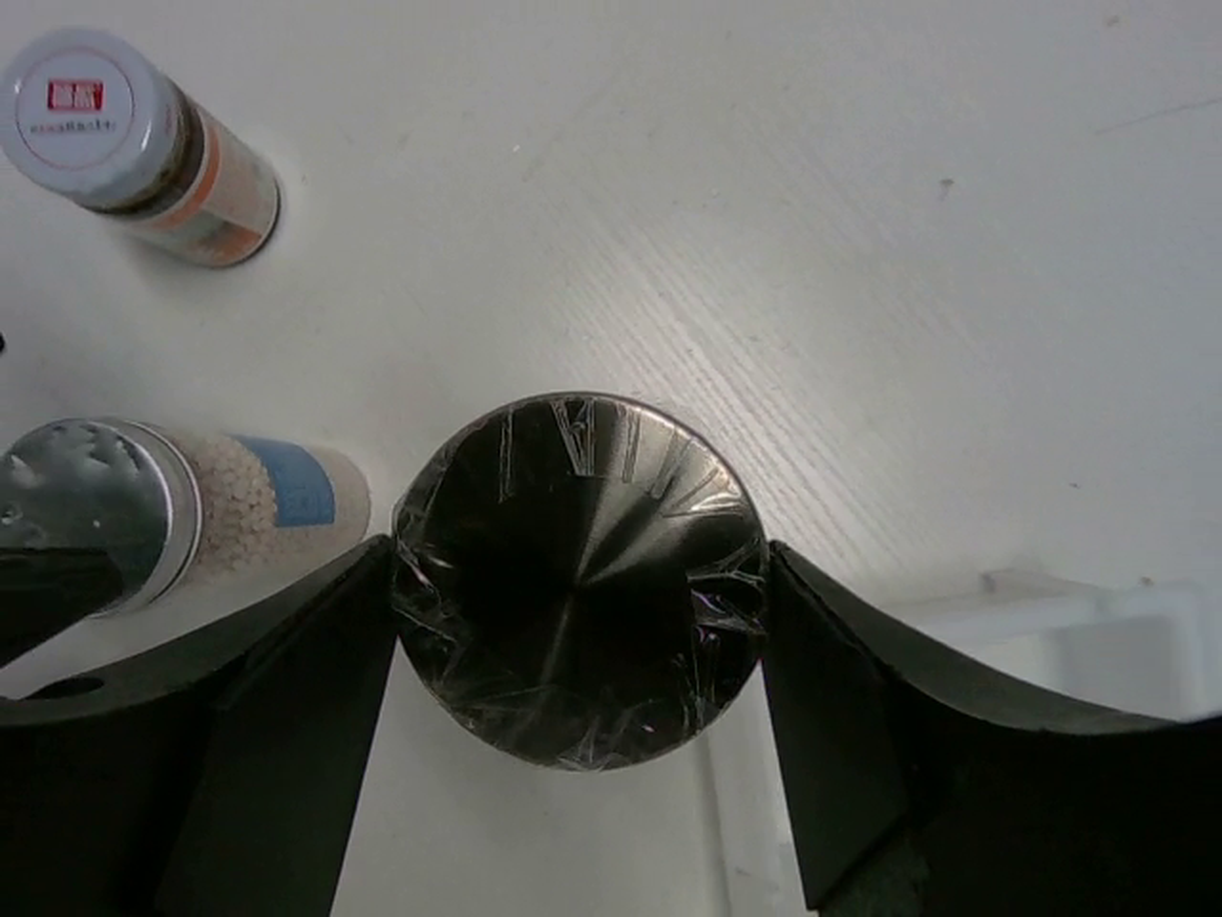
Operator: Not the length, the width: how wide is the metal-lidded jar at (577, 579), in cm? Answer in JSON.
Robot: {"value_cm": 6}
Operator: how far away is the small bottle at (153, 155) from the camera in this shot
(Unit: cm) Answer in JSON.
Robot: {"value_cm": 27}
